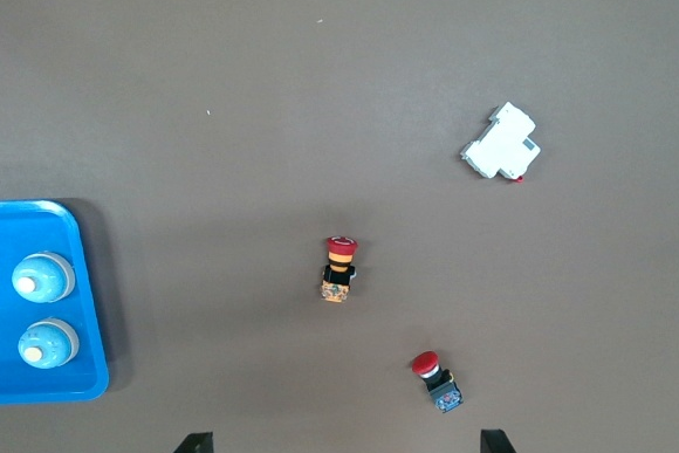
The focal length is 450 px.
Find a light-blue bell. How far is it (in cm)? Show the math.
Pixel: (42, 278)
Opposite edges: (43, 252), (43, 302)
Apparent span = 302 - 252 = 50 px
Actual span ≈ 6.3 cm
Depth = focal length * actual span / apparent span = 450 * 6.3 / 50 = 56.7 cm
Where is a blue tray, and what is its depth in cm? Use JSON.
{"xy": [35, 226], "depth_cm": 56.4}
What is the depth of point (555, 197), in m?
0.562
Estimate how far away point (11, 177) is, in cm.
55.0
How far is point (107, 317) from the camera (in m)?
0.597
